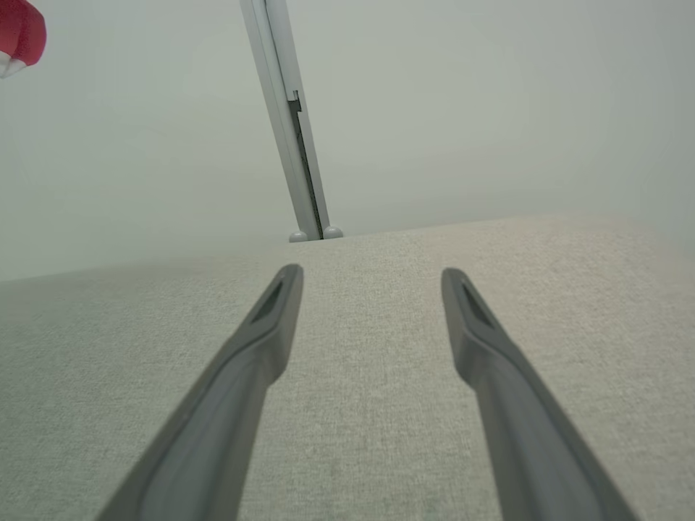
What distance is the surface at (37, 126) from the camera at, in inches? 25.5
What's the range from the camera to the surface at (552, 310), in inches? 9.8
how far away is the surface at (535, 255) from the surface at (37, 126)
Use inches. 32.8
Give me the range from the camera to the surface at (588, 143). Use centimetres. 57.7
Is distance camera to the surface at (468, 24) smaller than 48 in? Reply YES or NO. YES
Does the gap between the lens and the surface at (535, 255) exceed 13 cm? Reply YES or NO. YES
